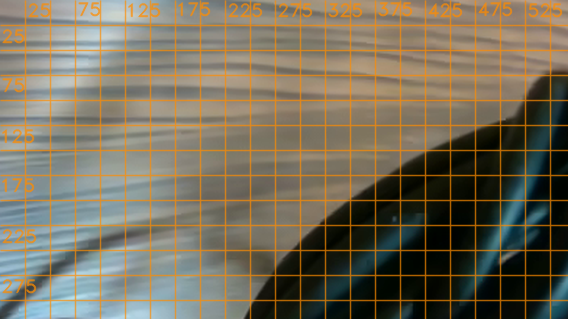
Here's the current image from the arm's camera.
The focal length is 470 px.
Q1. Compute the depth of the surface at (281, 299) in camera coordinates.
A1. around 7.9 centimetres

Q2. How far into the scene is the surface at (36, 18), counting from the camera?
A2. around 14.2 centimetres

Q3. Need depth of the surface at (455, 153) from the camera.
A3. around 8.1 centimetres

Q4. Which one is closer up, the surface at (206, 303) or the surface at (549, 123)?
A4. the surface at (549, 123)

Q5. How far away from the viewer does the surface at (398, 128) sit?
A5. around 22.5 centimetres

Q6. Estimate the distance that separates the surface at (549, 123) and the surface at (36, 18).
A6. around 13.9 centimetres

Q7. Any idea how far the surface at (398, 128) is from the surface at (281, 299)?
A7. around 16.0 centimetres

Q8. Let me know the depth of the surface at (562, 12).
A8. around 25.8 centimetres

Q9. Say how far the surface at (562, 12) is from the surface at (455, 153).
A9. around 22.7 centimetres

